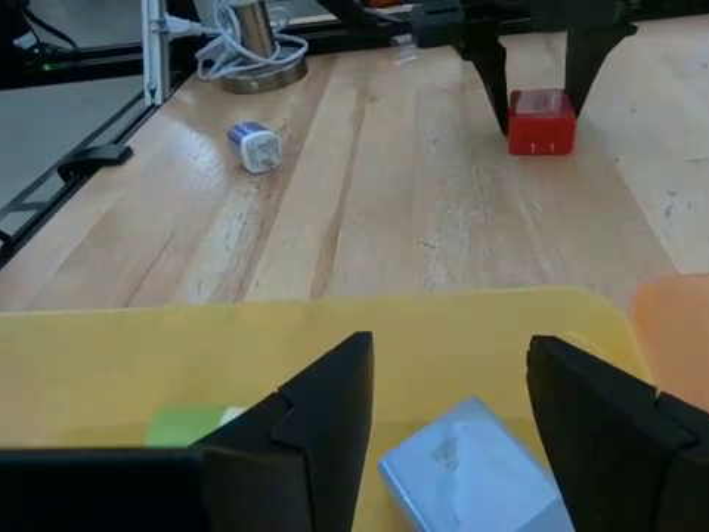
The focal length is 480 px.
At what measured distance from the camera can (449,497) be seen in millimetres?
151

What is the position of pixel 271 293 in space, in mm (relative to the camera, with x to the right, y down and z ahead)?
(-46, 15, 276)

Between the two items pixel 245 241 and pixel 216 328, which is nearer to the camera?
pixel 216 328

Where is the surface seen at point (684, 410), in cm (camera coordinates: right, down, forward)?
(4.7, 2.1, 6.3)

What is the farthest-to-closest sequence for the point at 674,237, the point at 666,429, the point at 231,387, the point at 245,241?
the point at 245,241 > the point at 674,237 > the point at 231,387 > the point at 666,429

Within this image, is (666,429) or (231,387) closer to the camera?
(666,429)

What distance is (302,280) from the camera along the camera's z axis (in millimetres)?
279

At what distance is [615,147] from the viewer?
32.7 cm

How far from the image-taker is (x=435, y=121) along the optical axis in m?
0.400

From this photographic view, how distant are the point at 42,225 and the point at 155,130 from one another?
0.150m

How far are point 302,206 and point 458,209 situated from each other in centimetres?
10.8

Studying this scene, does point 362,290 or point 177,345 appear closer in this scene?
point 177,345

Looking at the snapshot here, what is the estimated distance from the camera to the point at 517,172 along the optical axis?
324mm

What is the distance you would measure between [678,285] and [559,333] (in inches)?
1.60

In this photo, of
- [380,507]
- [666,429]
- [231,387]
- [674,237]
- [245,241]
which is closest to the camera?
[666,429]

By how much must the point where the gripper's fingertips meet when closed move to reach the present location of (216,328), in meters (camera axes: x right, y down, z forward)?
(-0.072, 0.004, 0.074)

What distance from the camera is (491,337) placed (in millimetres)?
167

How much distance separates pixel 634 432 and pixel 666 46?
53.0 cm

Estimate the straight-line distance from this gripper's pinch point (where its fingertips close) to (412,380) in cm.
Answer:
8.2

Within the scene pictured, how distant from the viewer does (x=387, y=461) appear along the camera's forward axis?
0.167 meters

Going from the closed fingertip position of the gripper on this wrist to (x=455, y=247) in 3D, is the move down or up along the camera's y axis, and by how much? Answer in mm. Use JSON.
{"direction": "up", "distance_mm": 30}

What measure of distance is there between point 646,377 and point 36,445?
0.246 metres

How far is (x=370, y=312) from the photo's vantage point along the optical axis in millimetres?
168

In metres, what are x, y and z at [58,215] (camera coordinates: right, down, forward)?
(-0.222, -0.039, 0.384)

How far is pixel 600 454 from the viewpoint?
0.229 feet

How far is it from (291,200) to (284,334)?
7.15 inches

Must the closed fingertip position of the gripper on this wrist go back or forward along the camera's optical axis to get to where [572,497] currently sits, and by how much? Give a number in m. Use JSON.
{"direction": "back", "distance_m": 0.027}
